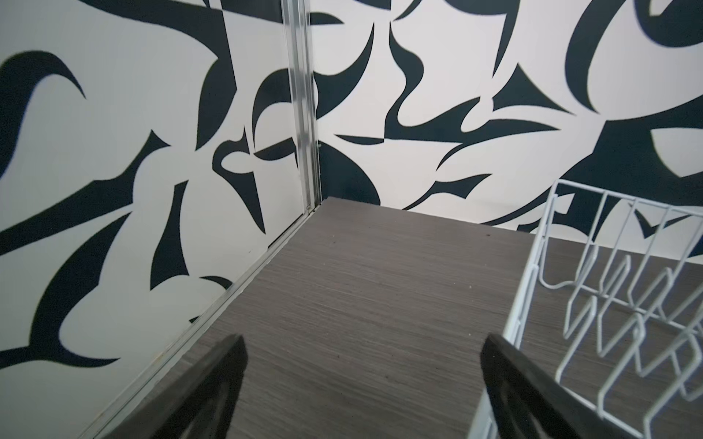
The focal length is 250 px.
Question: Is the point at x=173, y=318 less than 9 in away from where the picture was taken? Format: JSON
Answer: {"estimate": false}

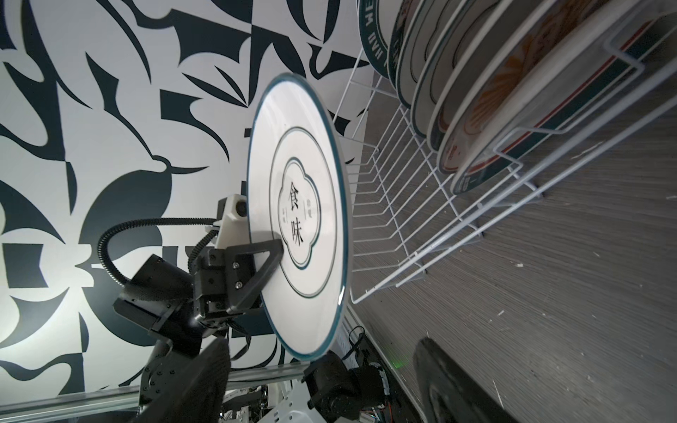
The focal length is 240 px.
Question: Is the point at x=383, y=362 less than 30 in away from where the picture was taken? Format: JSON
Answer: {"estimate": true}

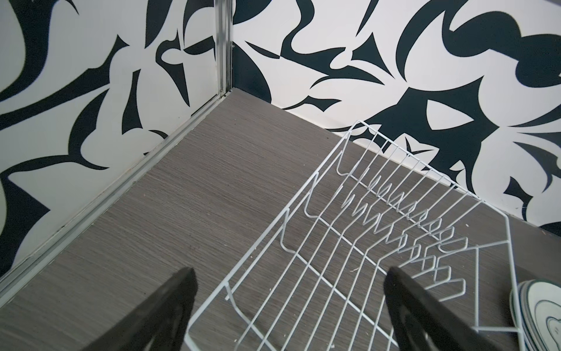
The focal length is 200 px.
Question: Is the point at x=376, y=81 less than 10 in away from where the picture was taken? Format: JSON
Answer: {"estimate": false}

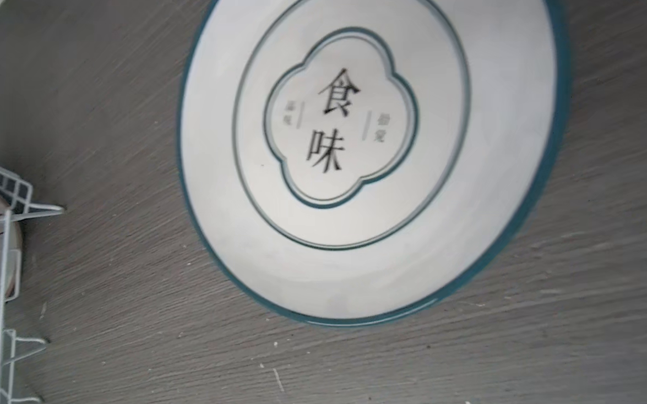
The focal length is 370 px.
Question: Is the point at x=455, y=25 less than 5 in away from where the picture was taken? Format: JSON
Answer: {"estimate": false}

